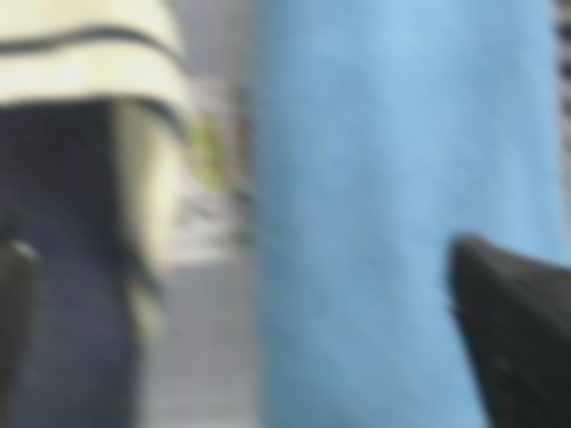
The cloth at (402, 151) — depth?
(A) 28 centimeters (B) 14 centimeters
(A) 28 centimeters

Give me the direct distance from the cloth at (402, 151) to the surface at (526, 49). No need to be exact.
4 centimeters

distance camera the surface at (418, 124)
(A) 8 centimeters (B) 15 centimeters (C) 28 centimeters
(C) 28 centimeters

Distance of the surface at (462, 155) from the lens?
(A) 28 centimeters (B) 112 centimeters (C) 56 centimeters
(A) 28 centimeters

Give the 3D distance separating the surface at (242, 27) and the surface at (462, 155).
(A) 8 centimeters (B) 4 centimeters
(A) 8 centimeters

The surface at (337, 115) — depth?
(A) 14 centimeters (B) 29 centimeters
(B) 29 centimeters

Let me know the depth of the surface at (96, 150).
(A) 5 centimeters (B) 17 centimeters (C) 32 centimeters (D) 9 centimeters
(C) 32 centimeters

